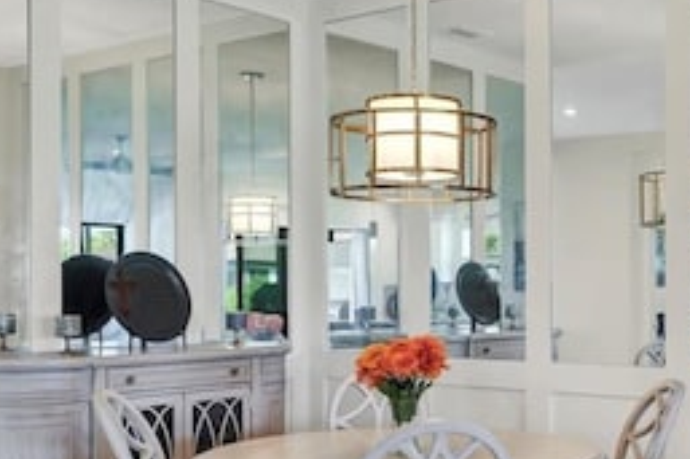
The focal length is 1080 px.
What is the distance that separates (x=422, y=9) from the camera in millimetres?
5243

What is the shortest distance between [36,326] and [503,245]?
1995 millimetres

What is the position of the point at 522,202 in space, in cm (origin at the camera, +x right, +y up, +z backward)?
(79, 12, -478)

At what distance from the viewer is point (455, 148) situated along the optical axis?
3598 mm

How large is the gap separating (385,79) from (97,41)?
134cm

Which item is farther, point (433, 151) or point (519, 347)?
point (519, 347)

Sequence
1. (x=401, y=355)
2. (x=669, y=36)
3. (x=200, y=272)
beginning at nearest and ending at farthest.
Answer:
1. (x=401, y=355)
2. (x=669, y=36)
3. (x=200, y=272)

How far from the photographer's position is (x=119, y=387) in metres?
4.35

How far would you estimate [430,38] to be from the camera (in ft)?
17.1

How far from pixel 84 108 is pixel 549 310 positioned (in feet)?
7.05

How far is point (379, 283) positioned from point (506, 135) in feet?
3.43

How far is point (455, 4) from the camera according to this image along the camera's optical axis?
5.12m

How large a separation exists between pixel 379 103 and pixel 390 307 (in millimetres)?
1916

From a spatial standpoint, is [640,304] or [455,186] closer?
[455,186]

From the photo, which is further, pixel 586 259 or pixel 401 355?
pixel 586 259

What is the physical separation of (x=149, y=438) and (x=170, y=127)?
1952 mm

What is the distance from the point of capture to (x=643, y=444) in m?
4.35

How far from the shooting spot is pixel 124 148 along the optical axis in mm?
4952

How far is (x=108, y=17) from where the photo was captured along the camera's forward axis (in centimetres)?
497

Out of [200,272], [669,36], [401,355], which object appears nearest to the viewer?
[401,355]

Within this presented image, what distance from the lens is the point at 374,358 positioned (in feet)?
11.2

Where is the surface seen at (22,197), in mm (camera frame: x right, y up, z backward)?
(-1272, 118, -4630)

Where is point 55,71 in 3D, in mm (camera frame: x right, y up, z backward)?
(-1161, 637, -4734)
